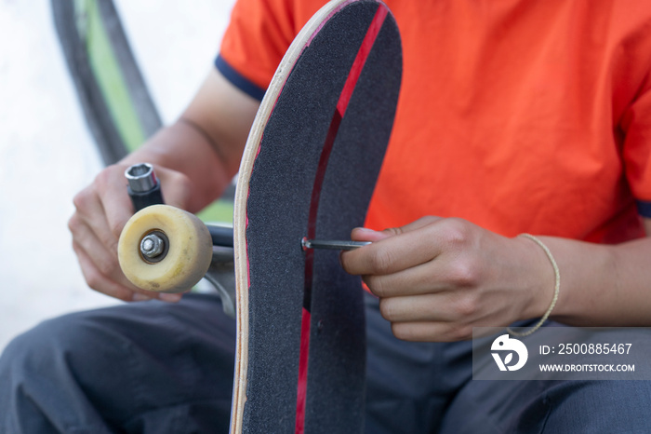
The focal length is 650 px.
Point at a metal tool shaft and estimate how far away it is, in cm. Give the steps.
Position in the image: (332, 244)
Edges: (300, 243), (369, 243)
Size in the image = 369 − 300 = 69 px
Real size ≈ 4.4 cm
Depth = focal length × real size ÷ size in the image = 650 × 4.4 ÷ 69 = 41.4 cm
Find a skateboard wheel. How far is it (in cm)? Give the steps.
Position in the image: (173, 251)
Edges: (117, 247), (211, 252)
Size in the image = √((211 − 117)² + (252 − 247)²) = 94 px
Real size ≈ 5.0 cm
Depth = focal length × real size ÷ size in the image = 650 × 5.0 ÷ 94 = 34.6 cm
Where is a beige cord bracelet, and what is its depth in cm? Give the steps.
Position in the image: (554, 290)
Edges: (535, 331), (546, 246)
Size in the image = √((546 − 535)² + (331 − 246)²) = 86 px
Real size ≈ 6.1 cm
Depth = focal length × real size ÷ size in the image = 650 × 6.1 ÷ 86 = 46.1 cm
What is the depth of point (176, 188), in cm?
50.8
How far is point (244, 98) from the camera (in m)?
0.66
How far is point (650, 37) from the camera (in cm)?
49.3
